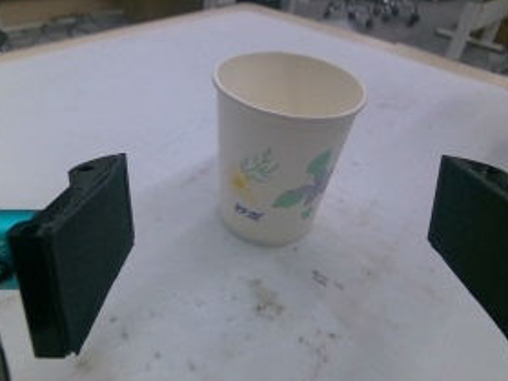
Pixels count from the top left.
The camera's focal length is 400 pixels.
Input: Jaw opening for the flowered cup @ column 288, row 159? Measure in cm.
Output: About 6cm.
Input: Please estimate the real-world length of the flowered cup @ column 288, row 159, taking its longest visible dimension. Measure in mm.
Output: About 97mm.
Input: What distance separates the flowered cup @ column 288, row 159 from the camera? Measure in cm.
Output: About 17cm.
